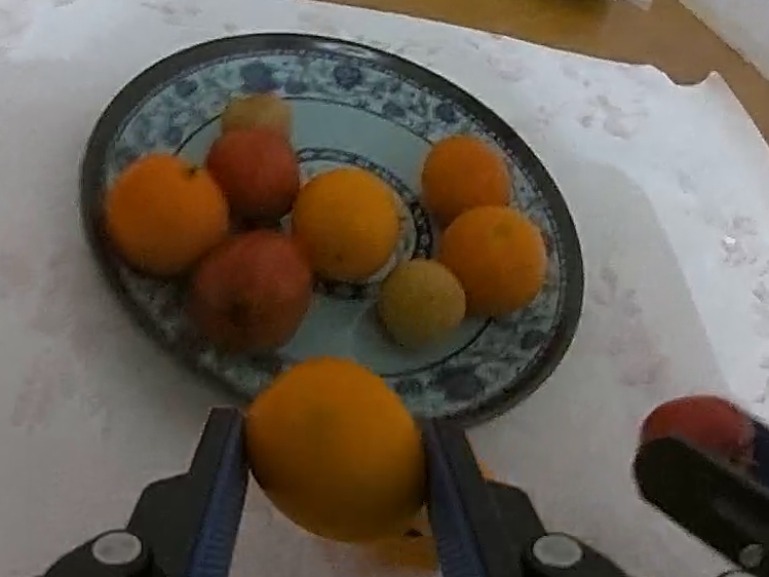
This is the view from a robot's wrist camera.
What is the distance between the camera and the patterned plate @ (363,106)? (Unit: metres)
I'd estimate 0.26 metres.

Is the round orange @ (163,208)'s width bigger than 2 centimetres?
Yes

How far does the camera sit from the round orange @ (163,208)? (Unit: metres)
Approximately 0.17 metres.

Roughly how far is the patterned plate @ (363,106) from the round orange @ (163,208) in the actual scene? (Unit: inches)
Best guess: 5 inches.

